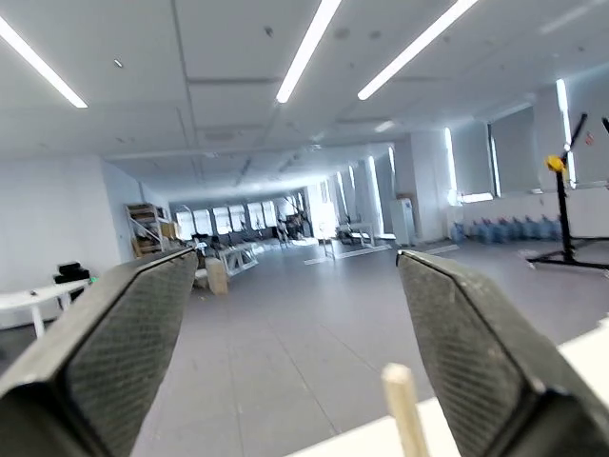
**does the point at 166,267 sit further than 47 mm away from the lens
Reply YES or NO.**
YES

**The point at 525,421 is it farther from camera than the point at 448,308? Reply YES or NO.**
NO

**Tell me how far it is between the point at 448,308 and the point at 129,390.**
~72 mm

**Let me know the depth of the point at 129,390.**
~61 mm

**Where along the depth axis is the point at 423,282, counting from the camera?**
~79 mm

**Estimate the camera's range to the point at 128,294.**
~63 mm

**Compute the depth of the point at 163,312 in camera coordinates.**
~77 mm

